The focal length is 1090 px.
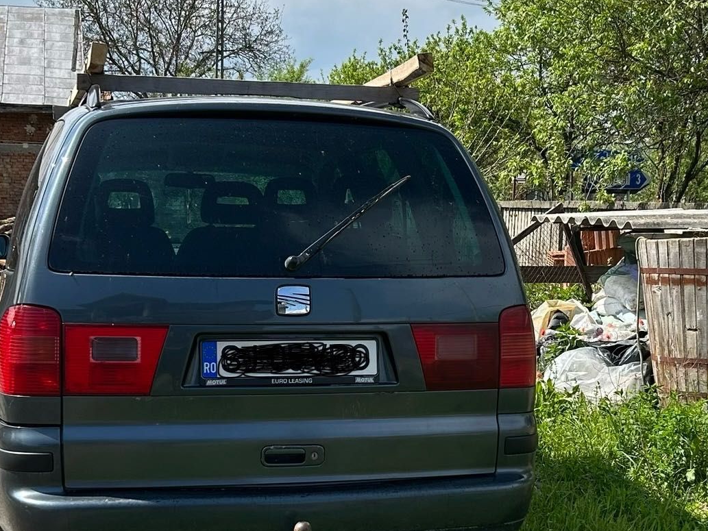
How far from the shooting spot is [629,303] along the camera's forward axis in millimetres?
8006

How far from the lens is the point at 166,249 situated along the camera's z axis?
10.8 ft

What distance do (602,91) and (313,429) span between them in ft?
47.3

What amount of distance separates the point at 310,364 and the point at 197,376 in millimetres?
341

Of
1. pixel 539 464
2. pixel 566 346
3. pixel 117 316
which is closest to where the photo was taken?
pixel 117 316

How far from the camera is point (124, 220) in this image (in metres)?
3.32

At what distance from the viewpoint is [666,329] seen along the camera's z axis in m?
6.61

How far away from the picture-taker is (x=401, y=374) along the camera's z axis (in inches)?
130

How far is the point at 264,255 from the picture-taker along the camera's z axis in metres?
3.32

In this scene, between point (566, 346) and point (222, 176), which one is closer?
point (222, 176)

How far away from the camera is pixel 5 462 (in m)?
3.14

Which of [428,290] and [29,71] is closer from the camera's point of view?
[428,290]

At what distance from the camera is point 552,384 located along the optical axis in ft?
23.1

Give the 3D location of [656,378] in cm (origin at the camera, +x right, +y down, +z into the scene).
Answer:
(192, 72, 684)

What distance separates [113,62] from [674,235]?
126 ft

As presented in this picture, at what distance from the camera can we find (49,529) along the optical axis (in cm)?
308

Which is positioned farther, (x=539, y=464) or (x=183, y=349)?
(x=539, y=464)

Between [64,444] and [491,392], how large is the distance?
130 cm

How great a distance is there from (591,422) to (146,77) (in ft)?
10.6

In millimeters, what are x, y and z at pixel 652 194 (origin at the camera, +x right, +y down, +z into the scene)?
(6533, -1531, 23795)

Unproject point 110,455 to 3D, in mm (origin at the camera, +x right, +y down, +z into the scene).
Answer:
(-695, 544, 3110)

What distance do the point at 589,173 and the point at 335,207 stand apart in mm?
15772

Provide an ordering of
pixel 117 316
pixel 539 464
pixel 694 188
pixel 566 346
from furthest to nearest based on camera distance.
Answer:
pixel 694 188
pixel 566 346
pixel 539 464
pixel 117 316
